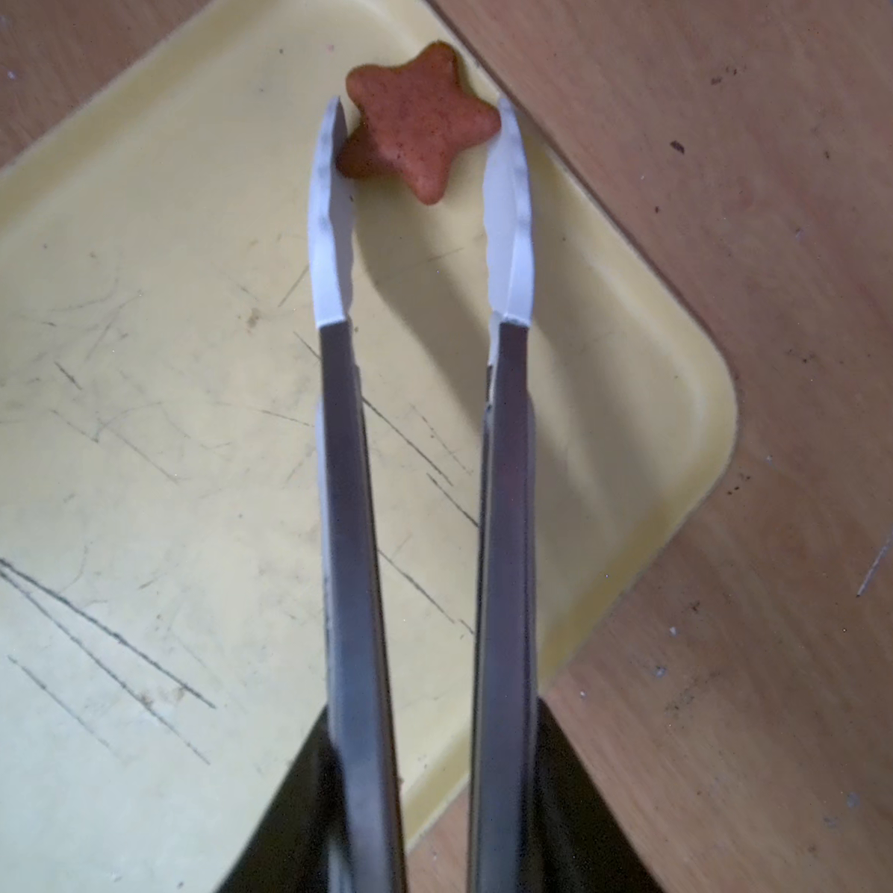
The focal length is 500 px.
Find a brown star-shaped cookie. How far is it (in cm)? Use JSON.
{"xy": [418, 128], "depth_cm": 15.9}
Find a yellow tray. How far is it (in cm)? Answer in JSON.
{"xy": [7, 463], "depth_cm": 15.2}
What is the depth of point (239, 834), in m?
0.156
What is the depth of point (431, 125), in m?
0.160
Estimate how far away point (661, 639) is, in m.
0.181
